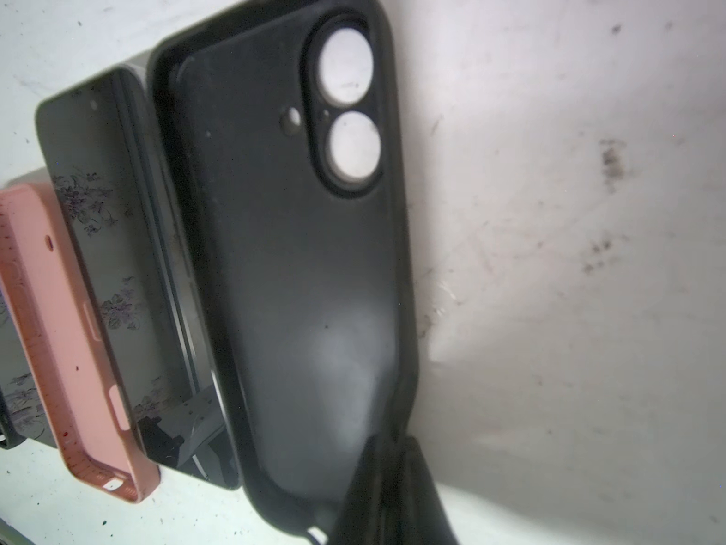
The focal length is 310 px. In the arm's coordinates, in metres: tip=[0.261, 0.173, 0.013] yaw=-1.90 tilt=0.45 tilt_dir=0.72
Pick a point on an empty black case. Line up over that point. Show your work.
Empty black case: at (293, 269)
Where the gripper would land: (389, 443)
Gap right in the image ≈ -0.031 m
Gap up in the image ≈ 0.050 m
Image right, in the arm's axes = (cos(yaw), sin(yaw)) = (cos(-1.90), sin(-1.90)) = (-0.323, -0.946)
Image up, in the arm's axes = (-sin(yaw), cos(yaw)) = (0.946, -0.323)
Move = gap right × image right + gap up × image up = -0.031 × (-0.323, -0.946) + 0.050 × (0.946, -0.323) = (0.057, 0.013) m
New position = tip + move = (0.261, 0.173) + (0.057, 0.013) = (0.318, 0.186) m
Length of the move = √(0.057² + 0.013²) = 0.058 m
Lined up to begin with (within 0.02 m)? 0.058 ≥ 0.02, so no
